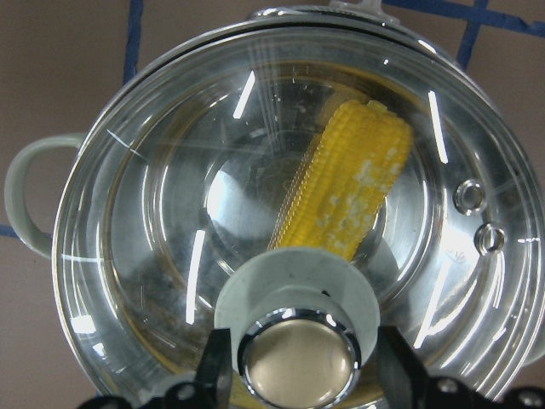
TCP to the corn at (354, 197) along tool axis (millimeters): 71
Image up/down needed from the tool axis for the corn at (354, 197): up
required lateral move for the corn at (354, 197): right
